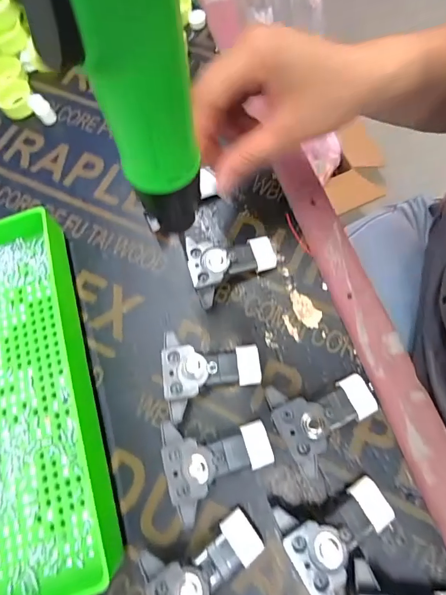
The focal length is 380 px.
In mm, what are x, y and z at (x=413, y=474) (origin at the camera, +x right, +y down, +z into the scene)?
(120, 111, 251)

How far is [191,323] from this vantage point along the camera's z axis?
0.292 m

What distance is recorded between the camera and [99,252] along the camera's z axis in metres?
0.315

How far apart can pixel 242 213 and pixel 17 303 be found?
0.189 m

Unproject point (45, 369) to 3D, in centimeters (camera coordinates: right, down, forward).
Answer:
(-12.6, 5.0, 28.0)

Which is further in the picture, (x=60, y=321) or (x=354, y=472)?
(x=60, y=321)

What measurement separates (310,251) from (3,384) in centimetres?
24.4

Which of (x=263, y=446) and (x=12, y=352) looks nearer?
(x=263, y=446)

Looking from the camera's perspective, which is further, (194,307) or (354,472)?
(194,307)

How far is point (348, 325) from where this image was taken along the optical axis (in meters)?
0.275

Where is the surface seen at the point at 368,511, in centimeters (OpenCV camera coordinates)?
(8.6, 12.5, 23.7)

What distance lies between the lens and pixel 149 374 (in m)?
0.285

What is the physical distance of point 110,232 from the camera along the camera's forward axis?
1.044ft

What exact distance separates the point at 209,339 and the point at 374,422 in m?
0.126

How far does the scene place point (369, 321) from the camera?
0.271 metres

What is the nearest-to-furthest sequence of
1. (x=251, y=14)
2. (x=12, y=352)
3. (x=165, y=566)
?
(x=165, y=566)
(x=12, y=352)
(x=251, y=14)

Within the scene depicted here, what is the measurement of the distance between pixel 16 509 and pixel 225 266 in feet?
0.674

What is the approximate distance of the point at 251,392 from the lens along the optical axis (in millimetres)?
270

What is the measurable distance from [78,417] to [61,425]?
1.3 cm

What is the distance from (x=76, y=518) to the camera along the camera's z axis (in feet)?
0.833

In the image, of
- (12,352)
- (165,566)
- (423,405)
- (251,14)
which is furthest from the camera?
(251,14)

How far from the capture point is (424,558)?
24.0 centimetres
